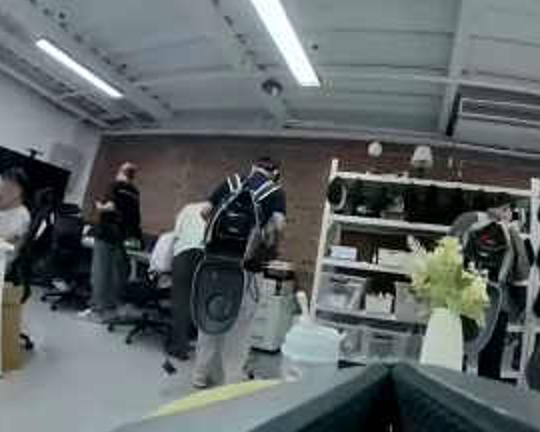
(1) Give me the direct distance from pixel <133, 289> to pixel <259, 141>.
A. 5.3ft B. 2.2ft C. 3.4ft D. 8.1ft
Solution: D
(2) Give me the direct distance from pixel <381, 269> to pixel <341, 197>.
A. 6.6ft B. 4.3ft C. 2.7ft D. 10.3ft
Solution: C
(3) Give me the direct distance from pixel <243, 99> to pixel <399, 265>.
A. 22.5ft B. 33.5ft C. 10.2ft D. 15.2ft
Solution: C
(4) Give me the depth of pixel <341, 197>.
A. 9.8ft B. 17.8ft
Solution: A
